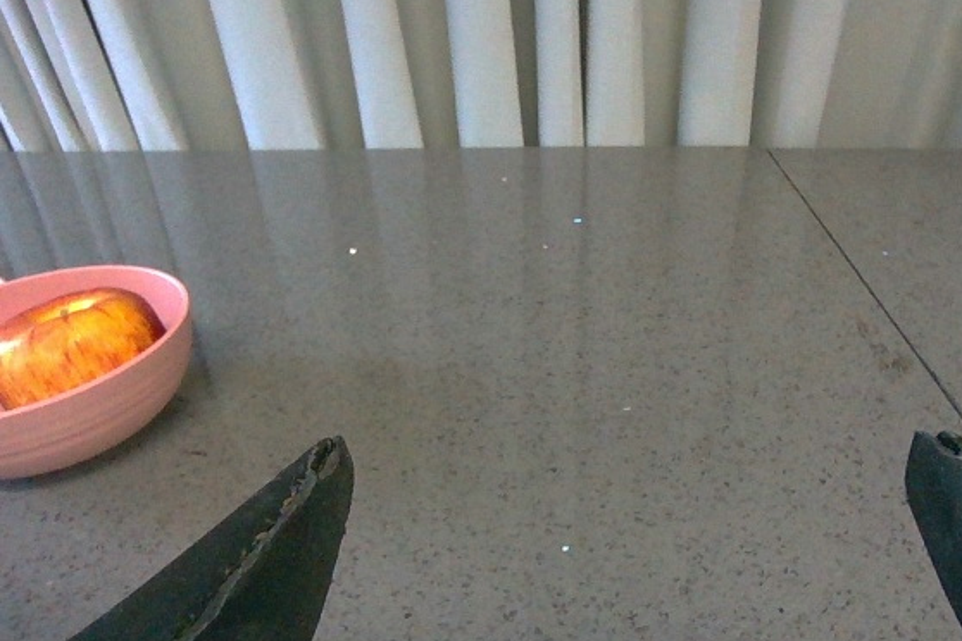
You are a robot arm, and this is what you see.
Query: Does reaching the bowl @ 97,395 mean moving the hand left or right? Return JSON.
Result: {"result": "left"}
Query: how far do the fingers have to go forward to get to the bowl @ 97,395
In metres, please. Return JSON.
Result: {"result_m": 0.153}
